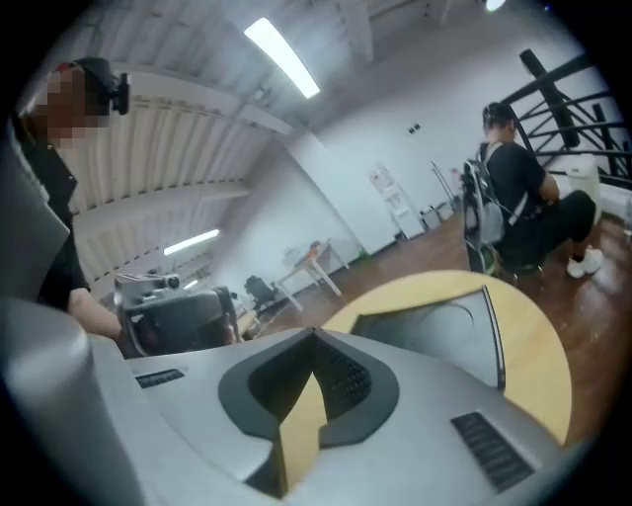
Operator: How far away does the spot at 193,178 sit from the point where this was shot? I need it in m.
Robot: From where the picture was taken, the spot at 193,178 is about 2.98 m away.
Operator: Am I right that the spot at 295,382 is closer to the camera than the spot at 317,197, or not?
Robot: yes
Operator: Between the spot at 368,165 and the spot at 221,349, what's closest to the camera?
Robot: Looking at the spot at 368,165 and the spot at 221,349, what sits nearer the lens is the spot at 221,349.
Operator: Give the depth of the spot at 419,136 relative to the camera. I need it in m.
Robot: Along the camera's viewing axis, the spot at 419,136 is 2.62 m out.
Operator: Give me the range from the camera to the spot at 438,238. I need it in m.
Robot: Along the camera's viewing axis, the spot at 438,238 is 2.57 m out.
